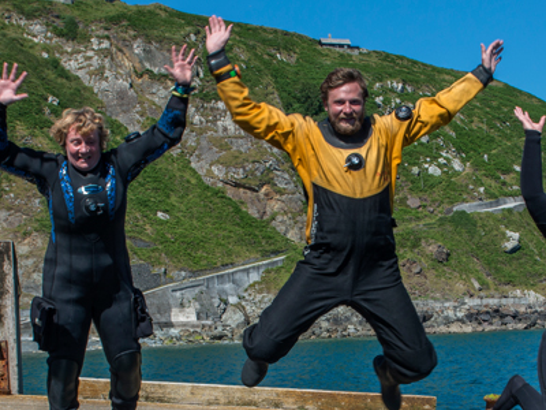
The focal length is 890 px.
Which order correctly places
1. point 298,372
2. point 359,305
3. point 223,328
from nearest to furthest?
1. point 359,305
2. point 298,372
3. point 223,328

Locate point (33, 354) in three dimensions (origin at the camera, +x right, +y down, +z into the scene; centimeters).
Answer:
(-1634, 1027, 6139)

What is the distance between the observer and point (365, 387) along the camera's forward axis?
36437 millimetres

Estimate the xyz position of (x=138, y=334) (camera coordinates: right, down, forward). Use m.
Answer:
(-0.80, 0.78, 5.36)

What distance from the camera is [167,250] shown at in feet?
247

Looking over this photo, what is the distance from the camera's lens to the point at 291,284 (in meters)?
5.38

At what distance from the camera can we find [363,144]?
5.48 metres

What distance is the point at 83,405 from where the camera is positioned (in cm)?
924

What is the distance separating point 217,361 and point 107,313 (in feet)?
146

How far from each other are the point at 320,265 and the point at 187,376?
3607 centimetres

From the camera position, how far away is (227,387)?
32.9 feet

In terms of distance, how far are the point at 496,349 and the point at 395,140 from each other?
51564 millimetres

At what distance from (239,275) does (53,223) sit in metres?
64.4

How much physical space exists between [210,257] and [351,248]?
232 feet

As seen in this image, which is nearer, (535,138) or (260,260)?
(535,138)

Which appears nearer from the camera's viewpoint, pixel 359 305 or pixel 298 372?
pixel 359 305

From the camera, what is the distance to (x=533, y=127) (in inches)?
214

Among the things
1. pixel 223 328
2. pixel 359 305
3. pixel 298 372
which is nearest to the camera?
pixel 359 305

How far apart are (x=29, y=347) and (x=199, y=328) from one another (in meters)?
12.1

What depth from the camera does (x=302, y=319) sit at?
5.29m

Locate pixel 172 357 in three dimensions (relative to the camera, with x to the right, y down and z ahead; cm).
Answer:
(-594, 909, 5293)

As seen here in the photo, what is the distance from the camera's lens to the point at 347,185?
535 cm
